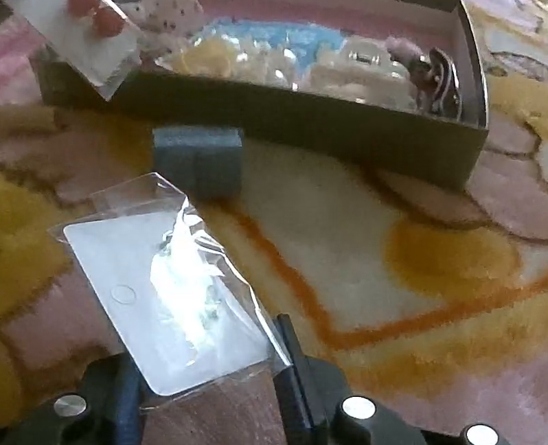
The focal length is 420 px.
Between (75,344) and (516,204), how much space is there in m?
0.24

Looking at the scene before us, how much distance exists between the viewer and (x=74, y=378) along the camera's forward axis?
0.14 meters

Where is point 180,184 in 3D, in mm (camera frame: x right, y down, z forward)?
(-44, -18, 194)

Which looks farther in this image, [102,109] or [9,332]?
[102,109]

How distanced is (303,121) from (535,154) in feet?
0.54

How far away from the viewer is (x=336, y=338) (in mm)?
158

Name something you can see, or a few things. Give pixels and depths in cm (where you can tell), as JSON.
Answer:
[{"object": "clear packet", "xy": [77, 5]}, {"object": "small blue box", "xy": [196, 161], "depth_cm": 19.0}]

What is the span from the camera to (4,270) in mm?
172

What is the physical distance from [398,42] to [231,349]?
0.762 ft

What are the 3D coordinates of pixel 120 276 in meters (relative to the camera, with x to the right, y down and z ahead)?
(-0.039, 0.014, 0.103)

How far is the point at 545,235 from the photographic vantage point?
0.653ft

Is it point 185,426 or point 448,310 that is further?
point 448,310

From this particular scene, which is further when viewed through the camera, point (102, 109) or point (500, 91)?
point (500, 91)

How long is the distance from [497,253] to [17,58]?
1.426 ft

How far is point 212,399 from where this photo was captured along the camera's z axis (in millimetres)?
140

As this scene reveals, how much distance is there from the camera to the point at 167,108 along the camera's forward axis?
0.790ft

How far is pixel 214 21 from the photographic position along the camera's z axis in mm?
353

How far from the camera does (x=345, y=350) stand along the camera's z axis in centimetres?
15.5
